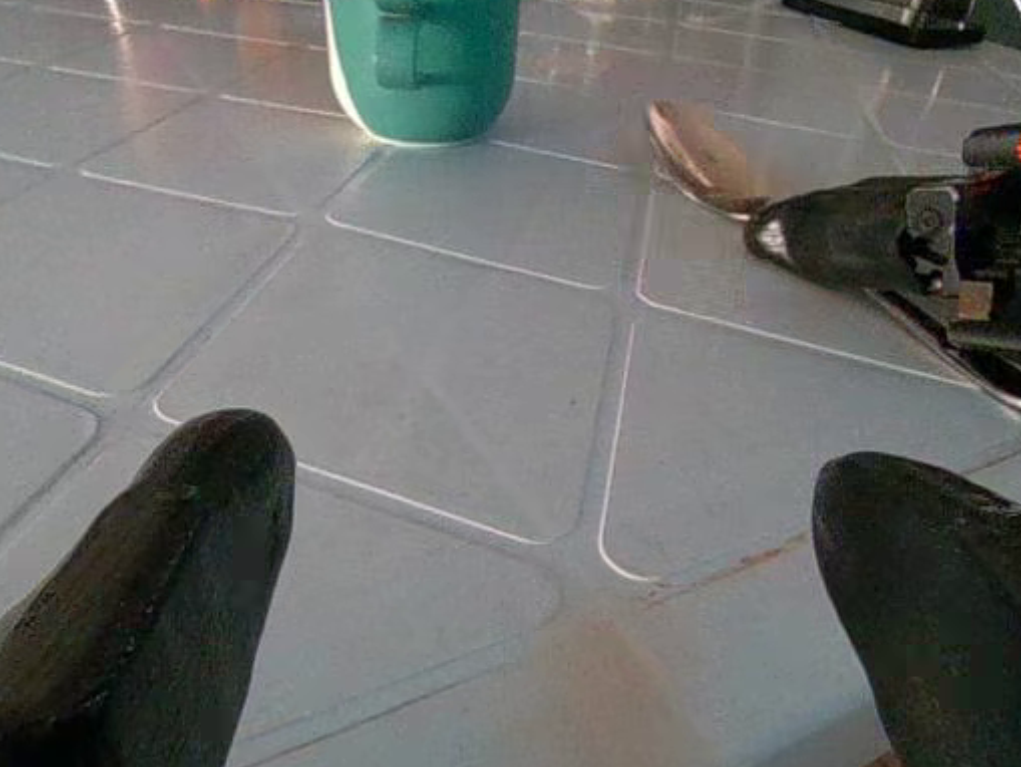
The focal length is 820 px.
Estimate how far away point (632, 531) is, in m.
0.169
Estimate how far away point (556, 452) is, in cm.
18.8
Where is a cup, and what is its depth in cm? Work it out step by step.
Location: (420, 9)
Endpoints: (329, 41), (514, 41)
Size in pixels = 514 − 329 = 185 px
Actual size ≈ 7.2 cm
Depth = focal length × actual size ÷ size in pixels = 820 × 7.2 ÷ 185 = 31.9 cm
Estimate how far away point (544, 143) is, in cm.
35.5
